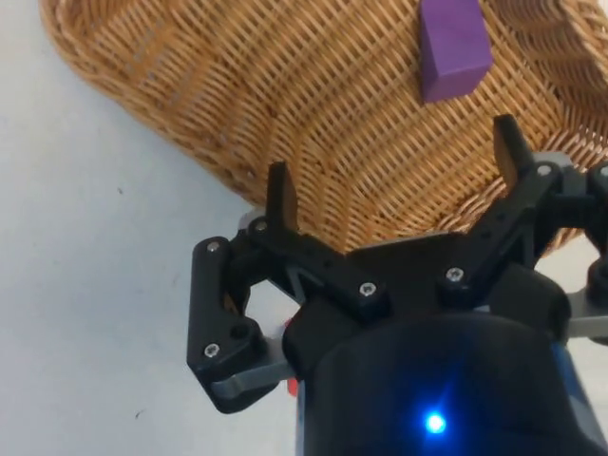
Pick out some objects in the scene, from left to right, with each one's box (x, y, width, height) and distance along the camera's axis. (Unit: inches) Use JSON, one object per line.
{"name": "brown wicker basket", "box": [41, 0, 567, 250], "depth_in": 12.8}
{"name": "purple block", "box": [421, 0, 72, 103], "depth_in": 11.6}

